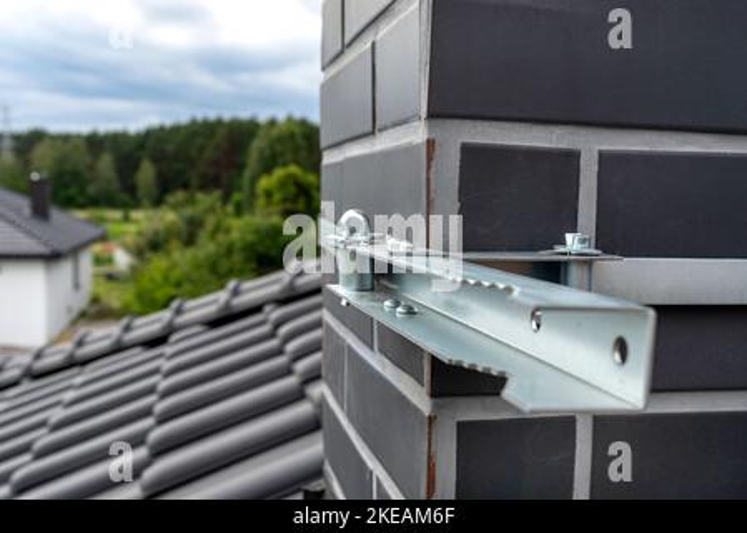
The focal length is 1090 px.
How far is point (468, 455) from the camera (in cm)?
63.6
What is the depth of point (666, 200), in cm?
63.8
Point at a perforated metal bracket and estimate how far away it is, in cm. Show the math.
Position in the image: (501, 325)
Endpoints: (325, 245), (648, 382)
Size in pixels = sqrt((648 - 325)**2 + (382 - 245)**2) = 351 px
Physical size ~ 20.0 cm
Distance from the camera = focal length * physical size / size in pixels = 1090 * 20.0 / 351 = 62.1 cm
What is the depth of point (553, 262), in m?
0.64
